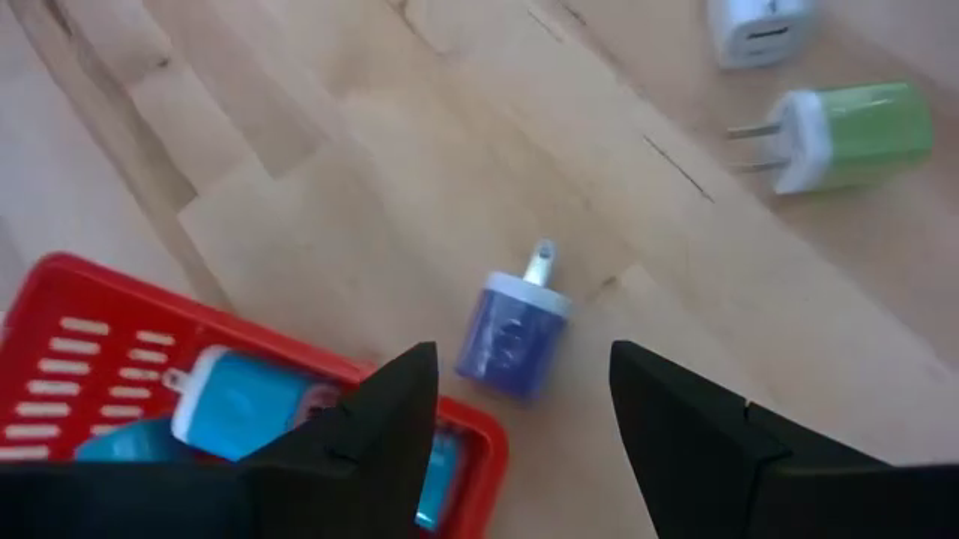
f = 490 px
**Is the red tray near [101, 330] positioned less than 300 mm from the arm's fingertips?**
yes

